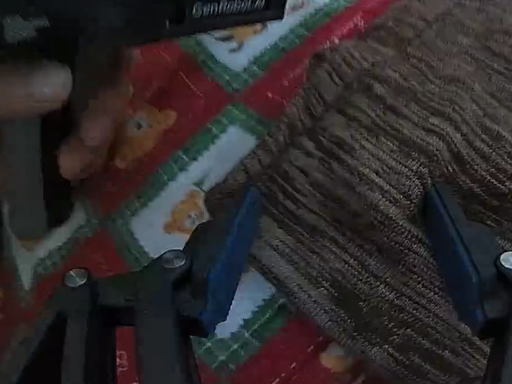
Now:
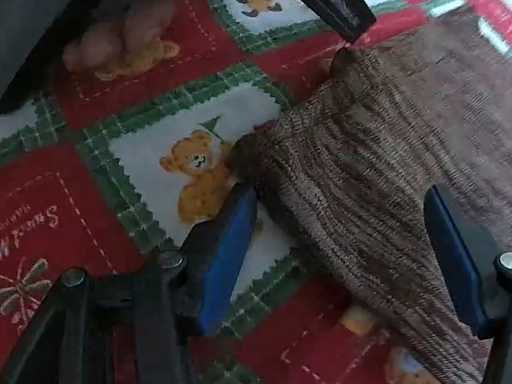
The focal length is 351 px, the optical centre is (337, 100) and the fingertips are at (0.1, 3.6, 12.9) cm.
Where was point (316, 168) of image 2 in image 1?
[283, 203]
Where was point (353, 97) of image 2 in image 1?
[327, 103]
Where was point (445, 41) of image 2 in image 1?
out of view
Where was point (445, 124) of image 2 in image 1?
[461, 89]
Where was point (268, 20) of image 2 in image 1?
[252, 48]
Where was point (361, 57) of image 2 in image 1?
[331, 56]
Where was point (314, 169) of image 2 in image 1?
[280, 205]
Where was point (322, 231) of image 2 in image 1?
[288, 267]
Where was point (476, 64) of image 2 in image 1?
out of view
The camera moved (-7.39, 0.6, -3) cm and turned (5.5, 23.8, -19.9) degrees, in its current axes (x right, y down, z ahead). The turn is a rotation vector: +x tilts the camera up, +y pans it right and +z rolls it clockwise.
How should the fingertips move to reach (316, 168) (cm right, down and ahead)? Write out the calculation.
In image 1: (283, 203)
Lens distortion: small
With the camera's turn undone = (283, 203) rotated by (-5.5, -23.8, 19.9) degrees = (61, 205)
Parallax in x = 61 - 316 = -255 px
Pixels from centre = 61 - 337 = -276 px
Depth = (focal length * move right - pixels from centre * move ahead) / parallax = (351 * (-7.39) - (-276) * (-3)) / (-255) = (-2593.89 - 828) / (-255) = -3421.89 / (-255) = 13.4 cm
Right of the camera = (x - centre x) * depth / focal length = (316 - 337) * 13.4 / 351 = -0.8 cm
Down from the camera = (y - centre y) * depth / focal length = (168 - 100) * 13.4 / 351 = 2.6 cm
From the fingertips = (right, down, depth) - fingertips = (-0.8, 2.6, 13.4) - (0.1, 3.6, 12.9) = (-0.9, -1.0, 0.5) cm
Between the fingers? maybe
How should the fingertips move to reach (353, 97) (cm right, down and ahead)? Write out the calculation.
In image 1: (327, 103)
Lens distortion: small
With the camera's turn undone = (327, 103) rotated by (-5.5, -23.8, 19.9) degrees = (166, 107)
Parallax in x = 166 - 353 = -187 px
Pixels from centre = 166 - 337 = -171 px
Depth = (focal length * move right - pixels from centre * move ahead) / parallax = (351 * (-7.39) - (-171) * (-3)) / (-187) = (-2593.89 - 513) / (-187) = -3106.89 / (-187) = 16.6 cm
Right of the camera = (x - centre x) * depth / focal length = (353 - 337) * 16.6 / 351 = 0.8 cm
Down from the camera = (y - centre y) * depth / focal length = (97 - 100) * 16.6 / 351 = -0.1 cm
From the fingertips = (right, down, depth) - fingertips = (0.8, -0.1, 16.6) - (0.1, 3.6, 12.9) = (0.7, -3.7, 3.7) cm
Between the fingers? no
